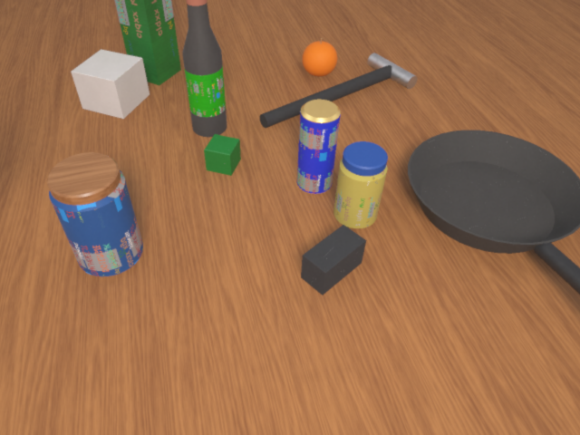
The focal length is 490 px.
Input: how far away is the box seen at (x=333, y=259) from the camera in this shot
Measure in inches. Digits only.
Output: 22.9
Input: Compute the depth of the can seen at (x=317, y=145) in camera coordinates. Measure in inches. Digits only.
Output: 25.9
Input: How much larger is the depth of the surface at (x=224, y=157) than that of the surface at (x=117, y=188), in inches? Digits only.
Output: 7.3
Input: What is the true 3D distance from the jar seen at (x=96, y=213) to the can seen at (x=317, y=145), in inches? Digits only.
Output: 11.7
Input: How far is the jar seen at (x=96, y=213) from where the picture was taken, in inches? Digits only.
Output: 20.8
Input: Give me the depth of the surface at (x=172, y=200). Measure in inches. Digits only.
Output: 27.9
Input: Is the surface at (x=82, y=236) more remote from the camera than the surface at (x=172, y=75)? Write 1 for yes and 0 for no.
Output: 0
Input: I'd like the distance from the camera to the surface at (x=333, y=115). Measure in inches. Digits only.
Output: 25.1
